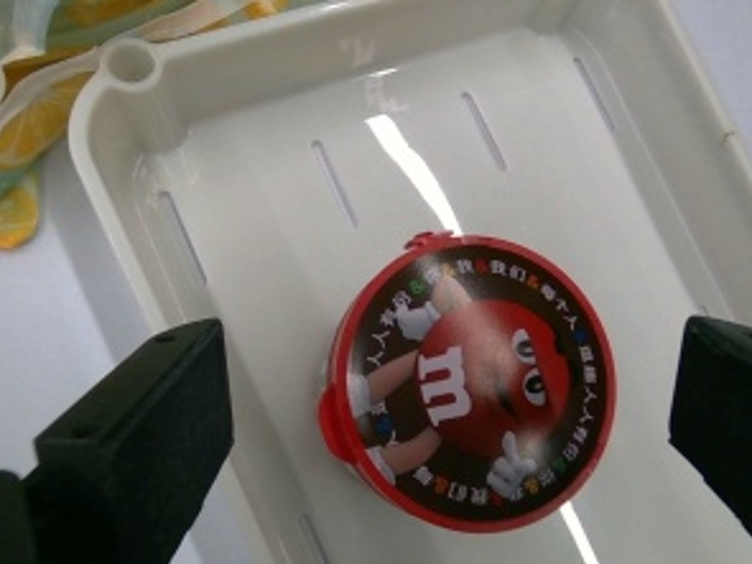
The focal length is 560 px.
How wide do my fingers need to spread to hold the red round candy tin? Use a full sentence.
The red round candy tin is approximately 0.063 m in width.

